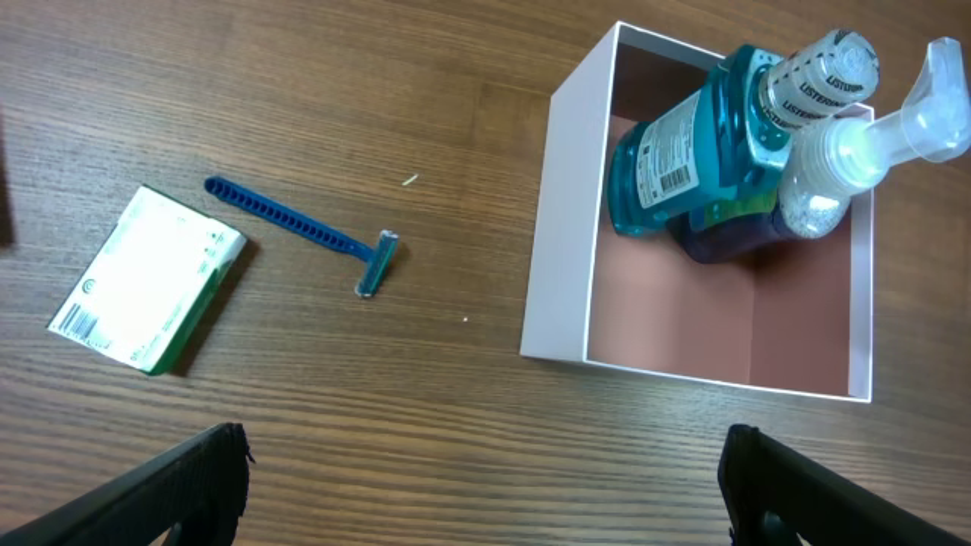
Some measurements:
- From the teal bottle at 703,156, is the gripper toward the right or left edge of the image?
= left
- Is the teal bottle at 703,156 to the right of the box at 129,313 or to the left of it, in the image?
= right
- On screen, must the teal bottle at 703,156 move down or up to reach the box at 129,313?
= down
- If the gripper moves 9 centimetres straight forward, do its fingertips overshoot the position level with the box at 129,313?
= No.
